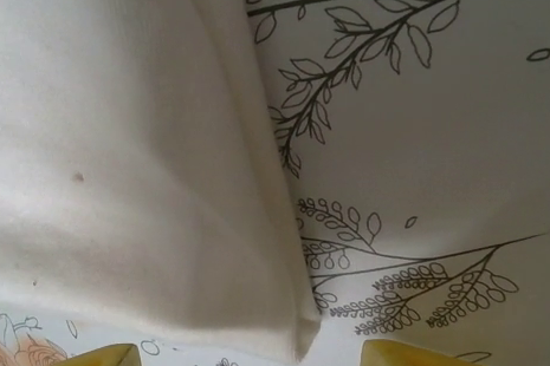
Q: How far to go forward till I'm level with the cream fabric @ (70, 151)?
A: 2.6 centimetres
Q: Which side would I find the cream fabric on relative to my fingers, left or right?
A: Left
Q: How should the TCP move vertically in its camera image, up or down, to point straight at the cream fabric?
A: Up
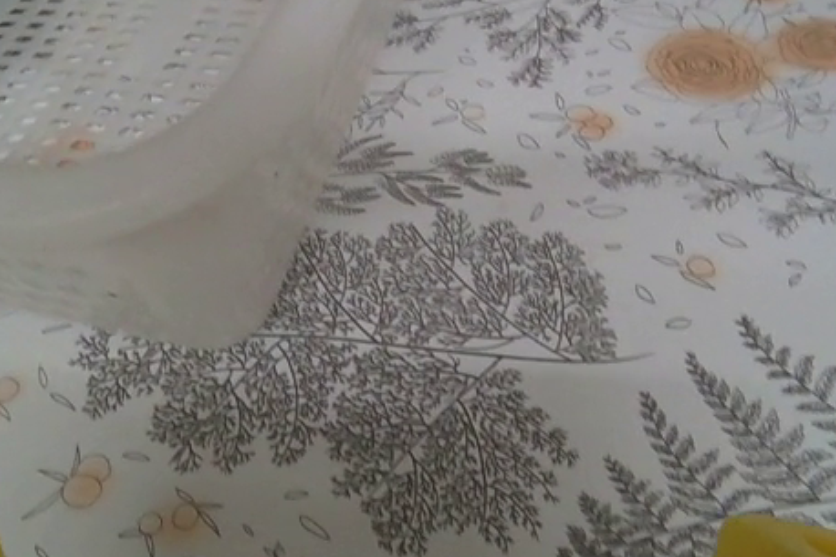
Q: How far to go forward till I'm level with the basket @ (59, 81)?
A: 22.9 centimetres
Q: Which side would I find the basket on relative to my fingers, left or right?
A: Left
Q: How should the TCP move vertically in its camera image, up or down, to point straight at the basket?
A: Up
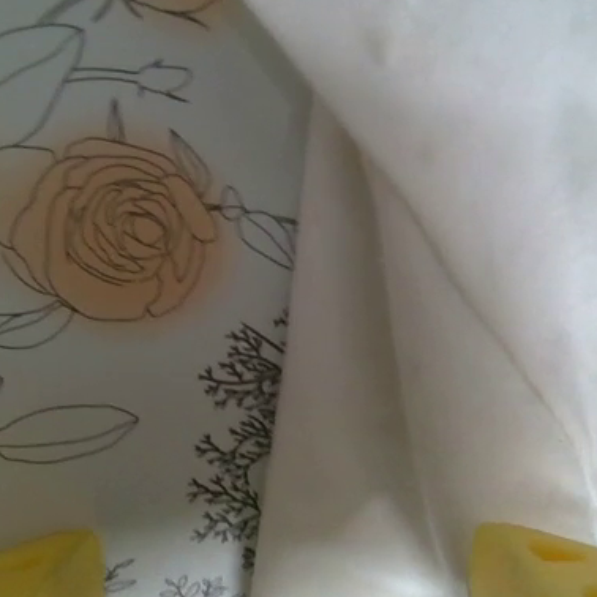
Q: How far to go forward till I'm level with the cloth @ (531, 341)?
A: 2.8 centimetres
Q: Which side would I find the cloth @ (531, 341) on relative to my fingers, left or right?
A: Right
Q: How should the TCP move vertically in its camera image, up or down, to point straight at the cloth @ (531, 341)?
A: Up
